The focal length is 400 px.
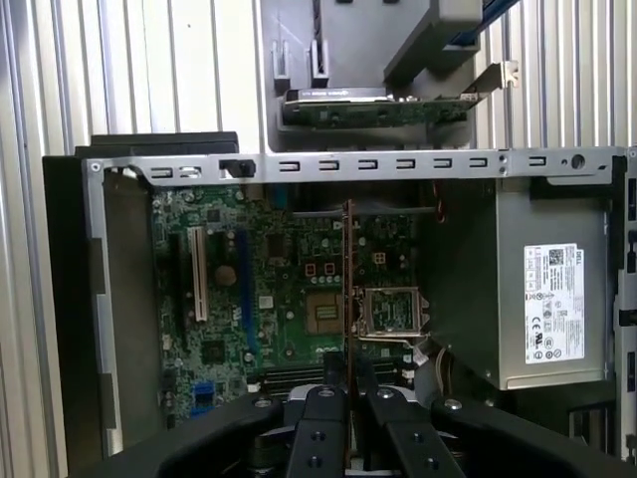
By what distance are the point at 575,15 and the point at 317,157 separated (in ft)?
1.262

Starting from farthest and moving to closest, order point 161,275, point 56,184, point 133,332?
point 161,275
point 133,332
point 56,184

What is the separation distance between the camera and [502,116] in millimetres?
408

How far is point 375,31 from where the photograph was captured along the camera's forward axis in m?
0.379

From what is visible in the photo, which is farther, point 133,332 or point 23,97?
point 23,97

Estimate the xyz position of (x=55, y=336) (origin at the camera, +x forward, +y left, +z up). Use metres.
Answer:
(0.371, 0.252, -0.089)

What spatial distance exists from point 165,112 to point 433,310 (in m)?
0.310

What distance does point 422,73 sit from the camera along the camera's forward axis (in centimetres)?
38.7

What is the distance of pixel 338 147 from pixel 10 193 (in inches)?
12.17

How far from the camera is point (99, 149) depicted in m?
0.223

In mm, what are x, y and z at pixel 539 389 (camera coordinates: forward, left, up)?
(355, -201, -133)

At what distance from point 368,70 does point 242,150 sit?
0.145m

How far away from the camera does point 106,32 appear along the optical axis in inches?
14.14

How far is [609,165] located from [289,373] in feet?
1.001

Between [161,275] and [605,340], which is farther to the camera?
[161,275]

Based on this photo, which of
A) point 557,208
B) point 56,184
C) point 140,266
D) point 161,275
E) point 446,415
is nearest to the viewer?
point 446,415

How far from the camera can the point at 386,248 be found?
1.271ft

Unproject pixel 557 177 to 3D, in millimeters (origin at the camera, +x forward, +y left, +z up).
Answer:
(237, -145, 40)

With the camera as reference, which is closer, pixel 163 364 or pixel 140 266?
pixel 140 266

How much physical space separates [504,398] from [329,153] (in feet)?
1.140

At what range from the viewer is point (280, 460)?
10.2 centimetres

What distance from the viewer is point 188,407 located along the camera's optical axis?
375mm

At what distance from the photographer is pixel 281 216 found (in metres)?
0.376
